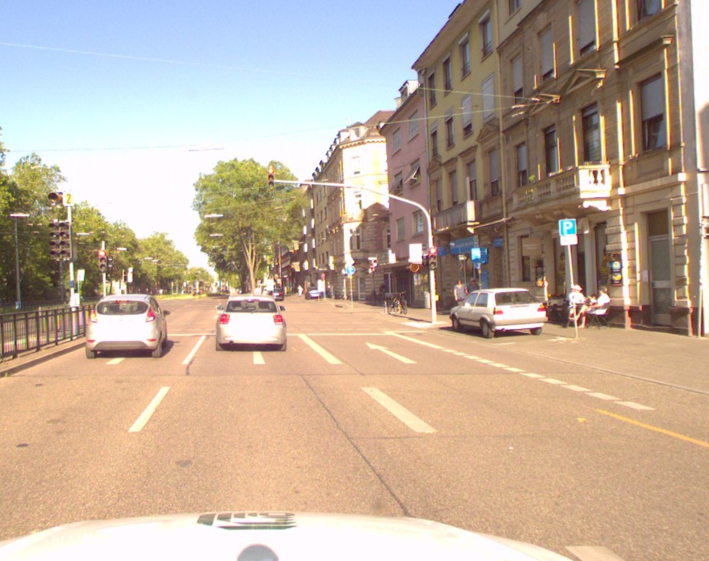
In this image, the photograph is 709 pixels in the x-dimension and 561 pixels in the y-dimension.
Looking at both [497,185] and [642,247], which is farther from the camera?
[497,185]

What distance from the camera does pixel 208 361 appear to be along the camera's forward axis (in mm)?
12387

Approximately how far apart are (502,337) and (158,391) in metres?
12.3

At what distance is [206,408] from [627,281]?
50.7ft

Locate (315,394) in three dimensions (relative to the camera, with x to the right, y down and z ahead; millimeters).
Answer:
(-640, 1660, 8910)

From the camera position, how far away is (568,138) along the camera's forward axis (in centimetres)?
2219

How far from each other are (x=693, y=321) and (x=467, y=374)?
8849 millimetres

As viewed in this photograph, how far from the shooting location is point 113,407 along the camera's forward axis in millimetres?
7305

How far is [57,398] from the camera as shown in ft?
25.3

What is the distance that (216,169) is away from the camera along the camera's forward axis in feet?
253

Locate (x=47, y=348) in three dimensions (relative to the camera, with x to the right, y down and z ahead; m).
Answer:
(-7.37, 1.61, 13.14)

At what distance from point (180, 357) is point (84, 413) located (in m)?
6.23

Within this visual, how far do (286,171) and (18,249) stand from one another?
33227 mm

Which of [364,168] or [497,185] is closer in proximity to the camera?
[497,185]

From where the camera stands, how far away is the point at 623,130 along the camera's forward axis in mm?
19519

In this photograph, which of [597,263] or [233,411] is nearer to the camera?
[233,411]

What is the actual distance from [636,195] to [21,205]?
2213 inches

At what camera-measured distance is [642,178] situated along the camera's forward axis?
1886 cm

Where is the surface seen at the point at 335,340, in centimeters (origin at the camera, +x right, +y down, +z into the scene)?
(-73, 176, 1783)

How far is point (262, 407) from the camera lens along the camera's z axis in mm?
7621

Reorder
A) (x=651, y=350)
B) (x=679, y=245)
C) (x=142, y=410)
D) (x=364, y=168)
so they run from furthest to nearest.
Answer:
(x=364, y=168), (x=679, y=245), (x=651, y=350), (x=142, y=410)

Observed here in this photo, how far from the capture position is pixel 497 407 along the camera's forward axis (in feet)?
27.1

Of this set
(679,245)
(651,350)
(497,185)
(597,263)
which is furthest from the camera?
(497,185)
